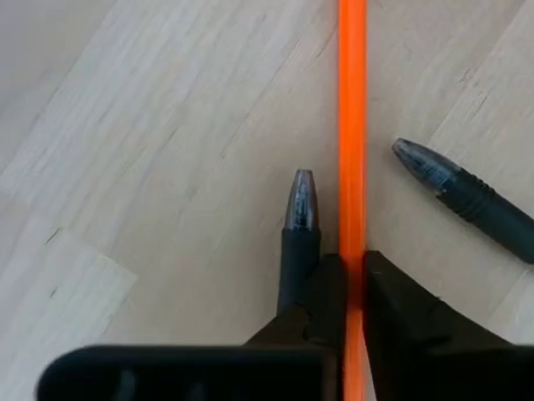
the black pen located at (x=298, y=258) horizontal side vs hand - left
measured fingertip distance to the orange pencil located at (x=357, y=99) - 49 mm
